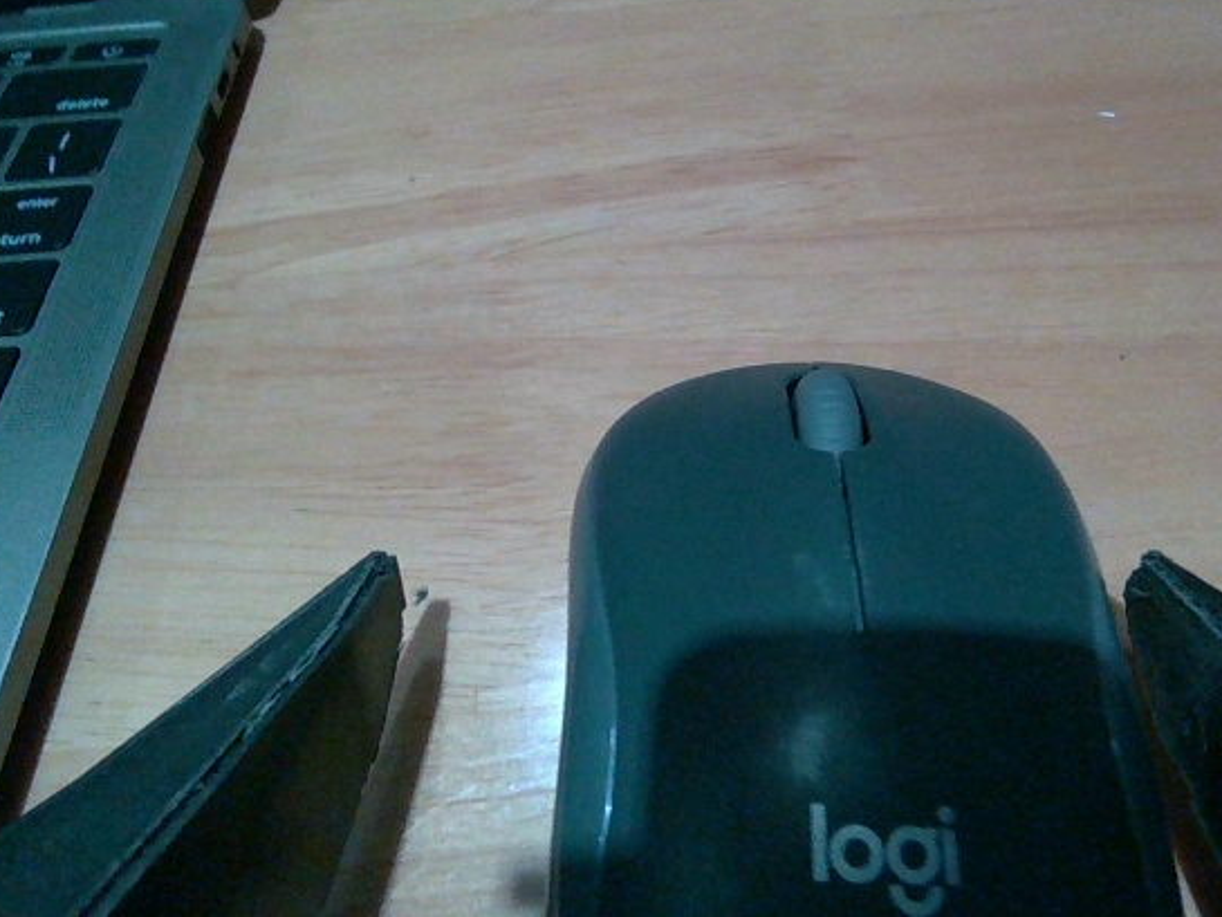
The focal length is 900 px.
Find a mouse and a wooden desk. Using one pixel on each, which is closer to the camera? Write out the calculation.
Mouse: pixel (855, 646), depth ≈ 8.3 cm
Wooden desk: pixel (707, 110), depth ≈ 18.4 cm
Comparison: 8.3 < 18.4
Answer: mouse
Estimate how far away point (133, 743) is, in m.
0.071
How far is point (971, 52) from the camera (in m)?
0.193
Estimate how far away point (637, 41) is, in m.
0.199
